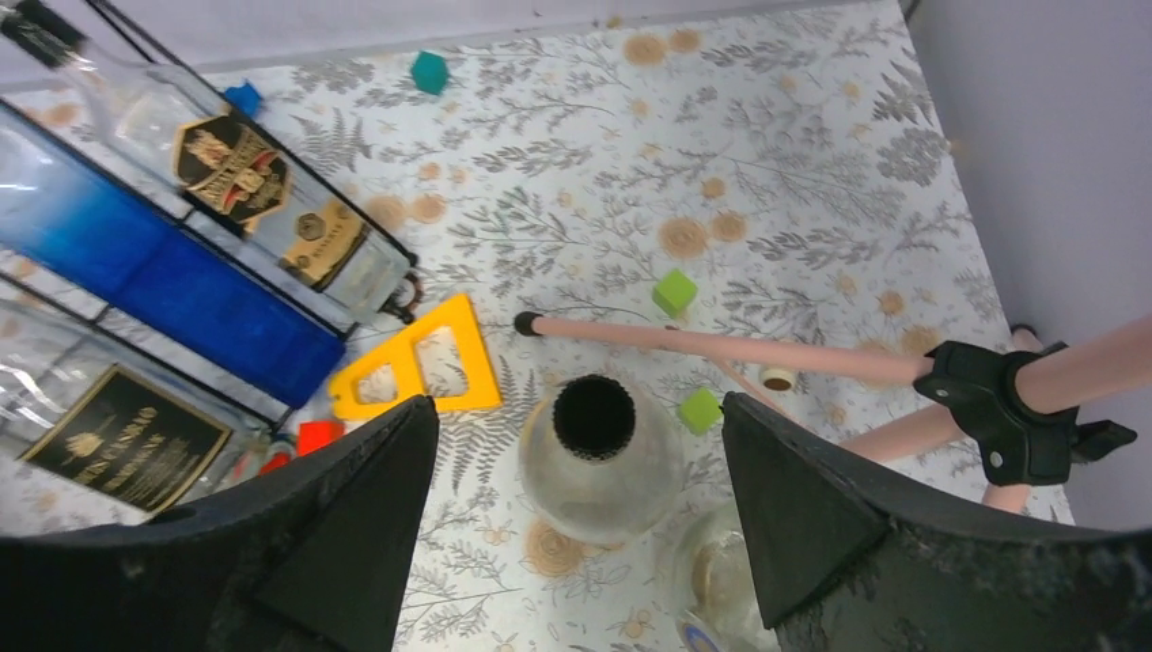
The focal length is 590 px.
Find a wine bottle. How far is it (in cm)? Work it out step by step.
Position in the image: (109, 421)
Edges: (84, 486), (138, 354)
Size in the image = √((138 - 84)² + (486 - 354)²) = 143 px
Physical size ≈ 8.3 cm
Distance from the camera = focal length × physical size / size in the image = 590 × 8.3 / 143 = 34.2 cm
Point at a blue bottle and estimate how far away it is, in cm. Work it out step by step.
Position in the image: (78, 223)
Edges: (120, 307), (175, 227)
Size in the image = √((175 - 120)² + (307 - 227)²) = 97 px
Physical size ≈ 5.9 cm
Distance from the camera = focal length × physical size / size in the image = 590 × 5.9 / 97 = 35.9 cm
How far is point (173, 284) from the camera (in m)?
0.37
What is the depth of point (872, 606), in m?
0.07
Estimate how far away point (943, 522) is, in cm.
6.6
